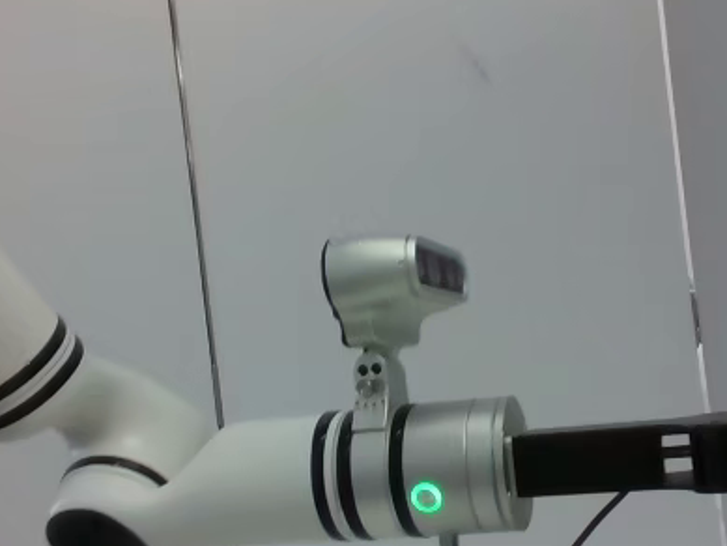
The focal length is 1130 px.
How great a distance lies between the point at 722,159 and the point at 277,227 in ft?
1.160

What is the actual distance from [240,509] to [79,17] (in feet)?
1.498

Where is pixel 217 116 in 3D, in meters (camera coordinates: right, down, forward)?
(-0.108, -0.116, 0.854)

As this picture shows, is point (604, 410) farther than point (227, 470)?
Yes

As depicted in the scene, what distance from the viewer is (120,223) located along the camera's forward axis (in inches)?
32.82

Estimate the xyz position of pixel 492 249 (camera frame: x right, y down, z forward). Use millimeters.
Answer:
(103, -19, 905)

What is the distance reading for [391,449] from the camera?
49.1cm

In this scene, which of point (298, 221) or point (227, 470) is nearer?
point (227, 470)

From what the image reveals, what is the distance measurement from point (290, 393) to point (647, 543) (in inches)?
12.98

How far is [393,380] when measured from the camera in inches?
20.02

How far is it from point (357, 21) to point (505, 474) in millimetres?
497

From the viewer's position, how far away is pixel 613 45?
93.7 centimetres

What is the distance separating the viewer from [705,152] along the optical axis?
912 mm

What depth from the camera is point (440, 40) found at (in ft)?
2.953

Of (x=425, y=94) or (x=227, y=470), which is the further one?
(x=425, y=94)

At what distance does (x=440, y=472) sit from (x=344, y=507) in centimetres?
4.8

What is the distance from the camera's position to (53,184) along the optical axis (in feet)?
2.700

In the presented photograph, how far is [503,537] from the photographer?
900mm

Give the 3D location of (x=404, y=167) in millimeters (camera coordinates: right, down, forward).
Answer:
(32, -82, 889)

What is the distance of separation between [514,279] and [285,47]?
0.254 metres

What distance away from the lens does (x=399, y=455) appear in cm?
49.0
